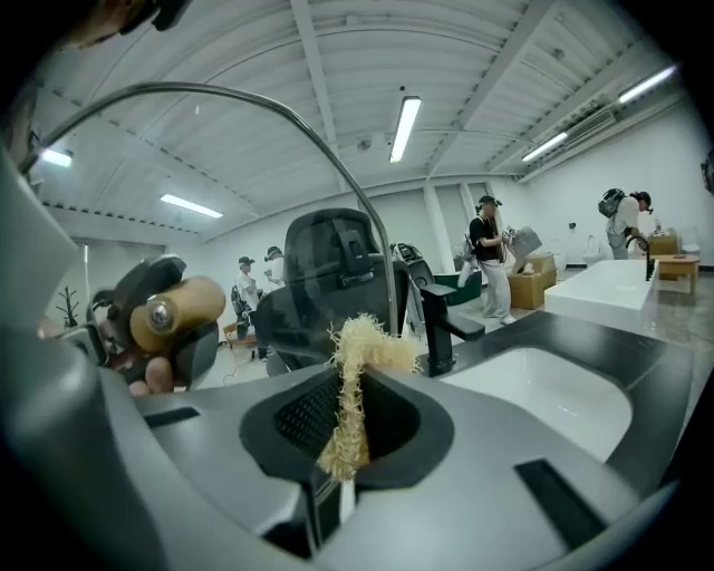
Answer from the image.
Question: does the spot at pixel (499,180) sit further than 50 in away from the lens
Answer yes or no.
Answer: yes

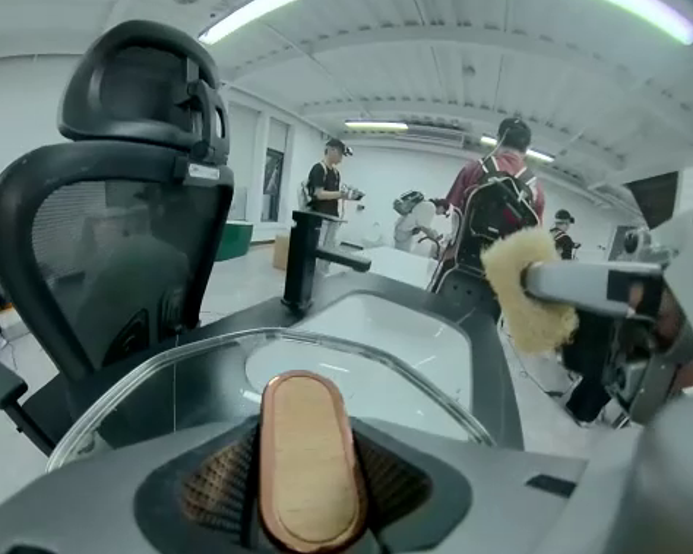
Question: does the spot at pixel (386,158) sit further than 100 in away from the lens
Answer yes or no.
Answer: yes

